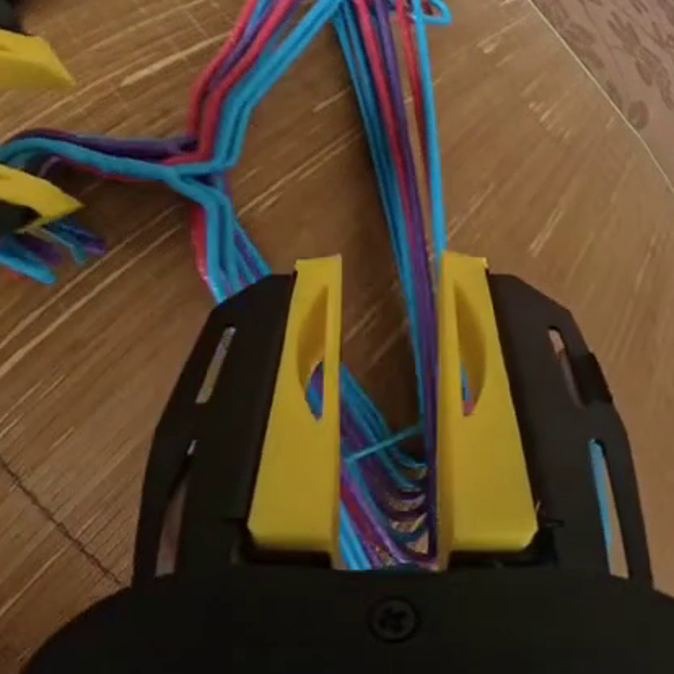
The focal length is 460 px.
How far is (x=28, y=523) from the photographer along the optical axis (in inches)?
9.79

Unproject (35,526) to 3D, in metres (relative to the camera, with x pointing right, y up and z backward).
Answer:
(-0.194, -0.126, -0.250)

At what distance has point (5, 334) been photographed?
26.1 centimetres

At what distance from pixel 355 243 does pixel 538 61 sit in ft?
1.413

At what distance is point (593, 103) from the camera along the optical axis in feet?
1.801

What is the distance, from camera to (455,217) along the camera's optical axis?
0.406 m

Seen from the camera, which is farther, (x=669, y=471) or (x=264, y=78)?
(x=669, y=471)

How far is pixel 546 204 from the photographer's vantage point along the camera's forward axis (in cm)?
46.0

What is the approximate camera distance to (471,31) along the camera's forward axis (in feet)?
1.560

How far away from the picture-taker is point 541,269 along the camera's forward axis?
0.437m

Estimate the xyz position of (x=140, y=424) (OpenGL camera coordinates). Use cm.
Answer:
(-12.8, -5.9, -28.6)

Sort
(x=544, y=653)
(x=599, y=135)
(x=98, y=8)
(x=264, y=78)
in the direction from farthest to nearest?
1. (x=599, y=135)
2. (x=98, y=8)
3. (x=264, y=78)
4. (x=544, y=653)

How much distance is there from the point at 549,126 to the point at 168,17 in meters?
0.460

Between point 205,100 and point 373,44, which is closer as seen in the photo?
point 205,100

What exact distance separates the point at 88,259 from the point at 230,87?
0.150 m

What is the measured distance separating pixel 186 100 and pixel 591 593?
15.36 inches

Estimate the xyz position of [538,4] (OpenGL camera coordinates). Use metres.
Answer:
(0.317, 0.533, -0.559)

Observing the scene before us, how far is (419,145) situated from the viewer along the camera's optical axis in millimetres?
326

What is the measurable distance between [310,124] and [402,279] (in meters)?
0.159

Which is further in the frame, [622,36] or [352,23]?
[622,36]

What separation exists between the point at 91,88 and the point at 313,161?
0.195 metres

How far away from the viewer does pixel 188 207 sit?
317 mm

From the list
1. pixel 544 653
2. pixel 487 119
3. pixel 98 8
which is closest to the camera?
pixel 544 653
